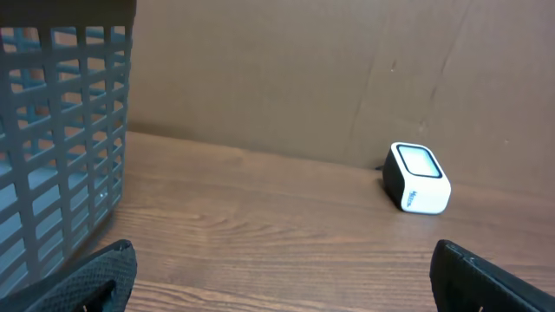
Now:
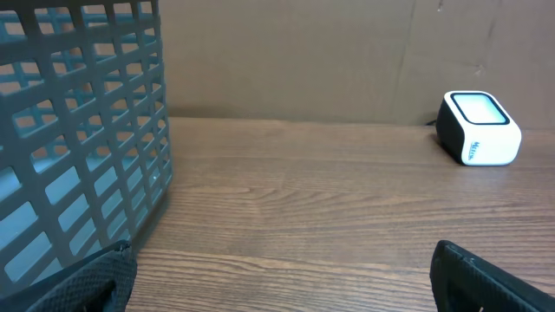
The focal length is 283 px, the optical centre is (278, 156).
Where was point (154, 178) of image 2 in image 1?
[102, 196]
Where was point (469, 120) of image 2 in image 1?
[409, 171]
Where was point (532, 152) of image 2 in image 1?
[459, 204]
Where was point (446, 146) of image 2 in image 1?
[389, 191]
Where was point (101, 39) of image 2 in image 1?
[68, 59]
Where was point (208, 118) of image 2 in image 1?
[168, 137]
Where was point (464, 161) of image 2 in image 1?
[403, 207]
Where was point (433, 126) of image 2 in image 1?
[380, 171]
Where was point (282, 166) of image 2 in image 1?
[236, 196]
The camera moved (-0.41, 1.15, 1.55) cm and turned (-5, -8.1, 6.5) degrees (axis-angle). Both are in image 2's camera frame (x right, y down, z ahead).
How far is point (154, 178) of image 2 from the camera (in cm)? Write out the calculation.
In image 1: (102, 196)
Lens distortion: small
With the camera's turn undone = (102, 196) rotated by (5, 8.1, -6.5) degrees = (158, 185)
Shift in y = 185 - 178 = 7 px, too small to triangulate
Depth by eye ≈ 30.6 cm
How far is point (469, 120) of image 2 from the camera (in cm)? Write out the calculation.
In image 1: (409, 171)
Lens distortion: small
With the camera's turn undone = (409, 171) rotated by (5, 8.1, -6.5) degrees = (461, 128)
Shift in x = 461 - 469 = -8 px, too small to triangulate
Depth by eye ≈ 44.6 cm
